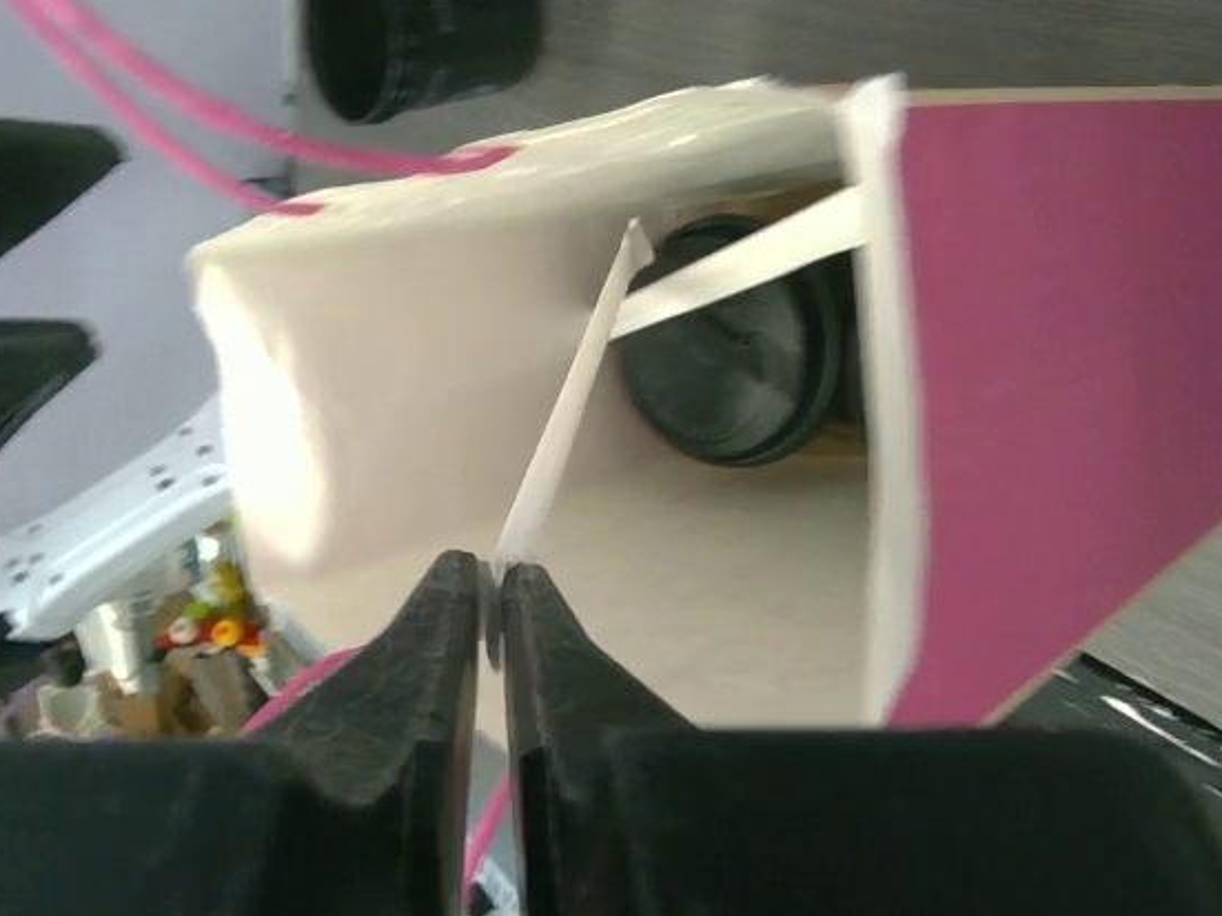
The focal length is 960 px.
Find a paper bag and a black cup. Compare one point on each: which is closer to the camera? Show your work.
Paper bag: at (1076, 229), depth ≈ 17.2 cm
Black cup: at (424, 23), depth ≈ 45.5 cm
Depths: 17.2 < 45.5
Closer: paper bag
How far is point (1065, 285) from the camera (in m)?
0.17
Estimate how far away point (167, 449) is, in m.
0.57
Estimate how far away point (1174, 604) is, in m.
0.35
